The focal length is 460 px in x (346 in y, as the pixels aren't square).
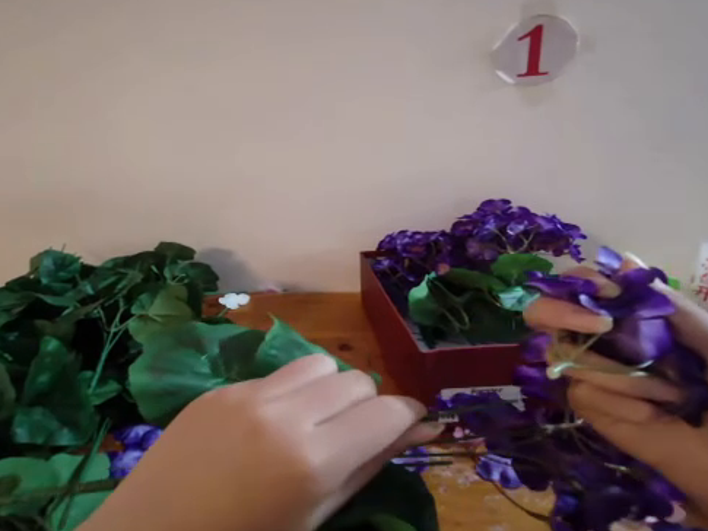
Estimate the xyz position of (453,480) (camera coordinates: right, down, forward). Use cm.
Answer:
(7.9, 23.4, 39.7)

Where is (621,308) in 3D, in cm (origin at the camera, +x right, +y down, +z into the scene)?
(10.1, 2.2, 18.7)

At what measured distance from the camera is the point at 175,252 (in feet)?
2.16

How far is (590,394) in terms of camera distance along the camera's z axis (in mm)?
189

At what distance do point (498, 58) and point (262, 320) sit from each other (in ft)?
1.84

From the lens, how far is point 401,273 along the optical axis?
0.62 meters

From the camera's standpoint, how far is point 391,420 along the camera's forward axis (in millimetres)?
169

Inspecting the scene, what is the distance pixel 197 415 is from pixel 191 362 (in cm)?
4.1

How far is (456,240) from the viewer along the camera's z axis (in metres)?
0.62

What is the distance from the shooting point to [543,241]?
0.62m

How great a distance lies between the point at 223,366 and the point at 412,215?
0.54 metres

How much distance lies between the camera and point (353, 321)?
2.214ft

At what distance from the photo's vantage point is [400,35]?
1.903 feet

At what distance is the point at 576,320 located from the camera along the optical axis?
0.19 m

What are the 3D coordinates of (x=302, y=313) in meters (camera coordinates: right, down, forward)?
(-0.080, 0.097, 0.697)
